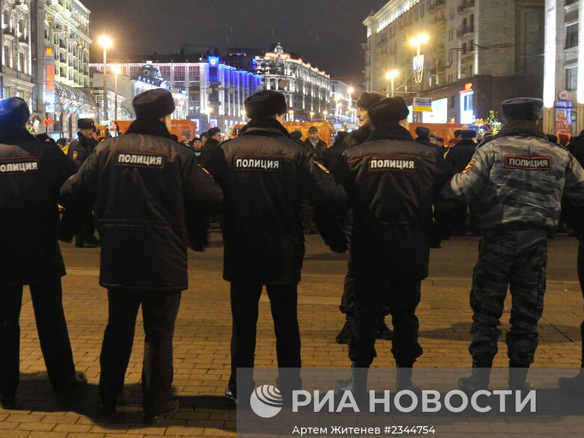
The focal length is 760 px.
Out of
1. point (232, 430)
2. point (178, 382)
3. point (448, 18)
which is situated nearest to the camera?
point (232, 430)

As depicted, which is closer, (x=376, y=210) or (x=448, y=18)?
(x=376, y=210)

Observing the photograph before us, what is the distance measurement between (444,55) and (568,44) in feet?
78.6

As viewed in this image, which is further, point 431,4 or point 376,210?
point 431,4

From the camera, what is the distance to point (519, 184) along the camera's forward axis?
507 centimetres

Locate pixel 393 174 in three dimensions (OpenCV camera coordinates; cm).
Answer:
(65, -29, 496)

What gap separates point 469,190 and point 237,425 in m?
2.13

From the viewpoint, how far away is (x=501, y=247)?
5.13 meters

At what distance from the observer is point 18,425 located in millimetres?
4689

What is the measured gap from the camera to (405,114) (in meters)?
5.14

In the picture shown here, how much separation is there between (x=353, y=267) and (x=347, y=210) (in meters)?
0.40

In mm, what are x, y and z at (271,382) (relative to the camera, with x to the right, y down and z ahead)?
(-148, 1149, 5417)

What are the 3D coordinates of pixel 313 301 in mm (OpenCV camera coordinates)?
(228, 914, 8594)

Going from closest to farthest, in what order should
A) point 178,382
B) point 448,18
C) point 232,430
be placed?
point 232,430 < point 178,382 < point 448,18

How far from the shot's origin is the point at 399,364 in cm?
520

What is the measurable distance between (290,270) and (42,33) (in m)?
68.3

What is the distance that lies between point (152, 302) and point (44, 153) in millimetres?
1245

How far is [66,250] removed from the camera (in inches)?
512

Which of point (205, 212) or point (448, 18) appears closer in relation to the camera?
point (205, 212)

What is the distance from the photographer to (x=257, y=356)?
20.5ft

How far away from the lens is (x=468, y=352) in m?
6.59

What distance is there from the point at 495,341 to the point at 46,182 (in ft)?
10.5

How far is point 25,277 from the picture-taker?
16.2ft
